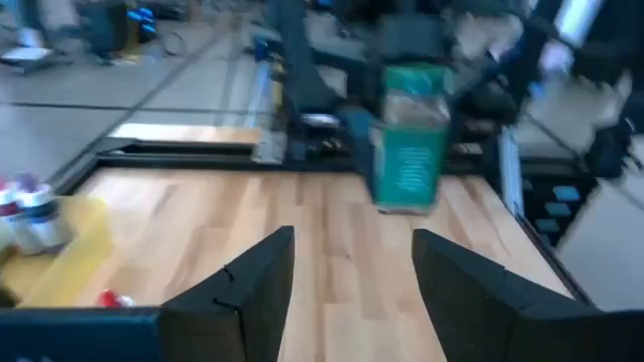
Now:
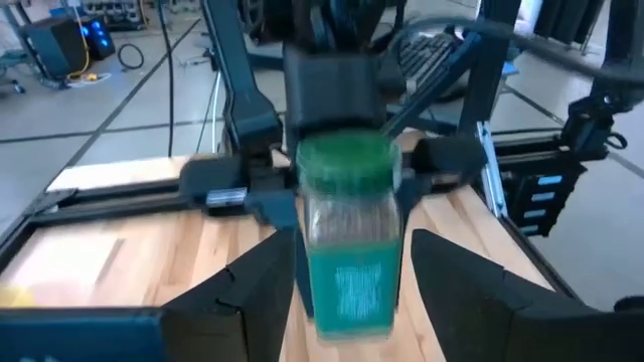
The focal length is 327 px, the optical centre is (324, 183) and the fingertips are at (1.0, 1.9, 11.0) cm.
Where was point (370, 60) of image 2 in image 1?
[443, 25]
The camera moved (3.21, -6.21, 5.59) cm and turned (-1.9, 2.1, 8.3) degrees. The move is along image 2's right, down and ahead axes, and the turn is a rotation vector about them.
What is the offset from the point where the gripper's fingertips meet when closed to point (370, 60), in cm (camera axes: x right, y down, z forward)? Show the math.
In image 1: (443, 25)
Lens distortion: small
Corrected for the turn = (443, 25) rotated by (1.9, -2.1, -8.3) degrees = (407, -2)
Parallax in y = -2 - 60 = -62 px
Pixels from centre = -2 - 183 = -185 px
Depth = (focal length × move down - pixels from centre × move ahead) / parallax = (327 × (-6.21) - (-185) × 5.59) / (-62) = (-2030.67 - (-1034.15)) / (-62) = -996.52 / (-62) = 16.1 cm
Right of the camera = (x - centre x) × depth / focal length = (370 - 324) × 16.1 / 327 = 2.3 cm
Down from the camera = (y - centre y) × depth / focal length = (60 - 183) × 16.1 / 327 = -6.1 cm
From the fingertips = (right, down, depth) - fingertips = (2.3, -6.1, 16.1) - (1.0, 1.9, 11.0) = (1.3, -8.0, 5.1) cm
Would the fingertips close on that exact spot? no
